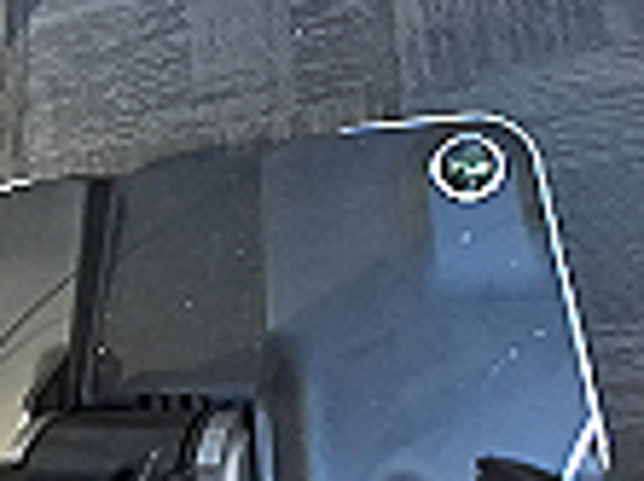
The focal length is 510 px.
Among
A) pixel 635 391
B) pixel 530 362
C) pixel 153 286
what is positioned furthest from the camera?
pixel 635 391

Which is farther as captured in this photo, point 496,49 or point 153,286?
point 496,49

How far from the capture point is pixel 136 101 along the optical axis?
0.805m

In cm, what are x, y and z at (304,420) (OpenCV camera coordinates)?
(-1.5, 14.3, 40.6)

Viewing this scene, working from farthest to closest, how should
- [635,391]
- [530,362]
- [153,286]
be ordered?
[635,391] → [153,286] → [530,362]

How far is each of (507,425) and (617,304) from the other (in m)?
0.355

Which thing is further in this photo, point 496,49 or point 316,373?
point 496,49

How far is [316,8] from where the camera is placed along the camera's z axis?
78.1 cm

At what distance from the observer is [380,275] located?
17.01 inches

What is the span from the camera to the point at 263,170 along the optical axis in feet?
1.572

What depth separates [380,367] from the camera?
1.349 feet

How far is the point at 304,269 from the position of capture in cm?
44.5

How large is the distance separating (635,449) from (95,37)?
0.976m

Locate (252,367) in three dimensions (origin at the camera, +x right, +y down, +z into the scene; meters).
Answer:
(-0.060, 0.109, 0.429)

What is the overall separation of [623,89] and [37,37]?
925mm

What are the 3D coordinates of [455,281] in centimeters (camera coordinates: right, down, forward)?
(10.3, 3.2, 42.1)

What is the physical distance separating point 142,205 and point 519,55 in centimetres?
54.1

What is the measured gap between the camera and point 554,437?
0.379m

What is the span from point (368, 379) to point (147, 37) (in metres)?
0.696

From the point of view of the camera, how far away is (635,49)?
70.3 cm

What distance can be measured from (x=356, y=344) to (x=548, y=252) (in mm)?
162

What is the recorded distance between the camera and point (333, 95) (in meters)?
0.756

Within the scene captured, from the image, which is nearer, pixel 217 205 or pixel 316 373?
pixel 316 373
